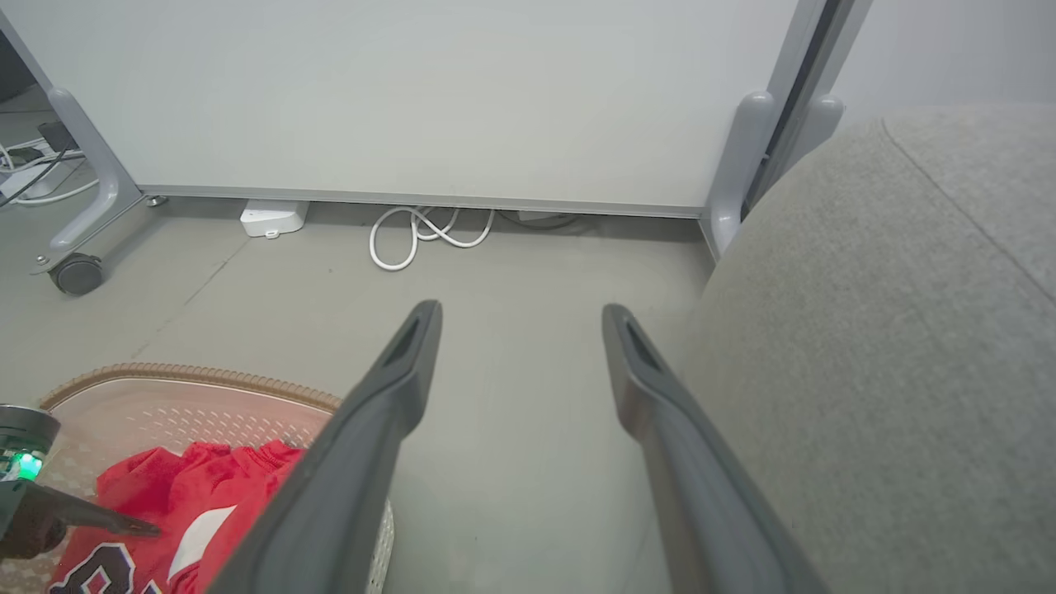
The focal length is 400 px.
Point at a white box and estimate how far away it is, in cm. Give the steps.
Position in the image: (272, 218)
Edge pixels: (240, 218), (304, 220)
Apparent size = sqrt((304 - 240)^2 + (220 - 218)^2) = 64 px
Real size: about 10.3 cm
Distance = focal length * real size / apparent size = 400 * 10.3 / 64 = 64.4 cm
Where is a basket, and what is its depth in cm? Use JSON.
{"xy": [190, 380], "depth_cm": 31.3}
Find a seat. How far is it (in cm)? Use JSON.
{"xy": [891, 330], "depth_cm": 14.6}
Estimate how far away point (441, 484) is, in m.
0.404
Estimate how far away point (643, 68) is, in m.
0.461
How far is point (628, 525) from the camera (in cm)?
37.8
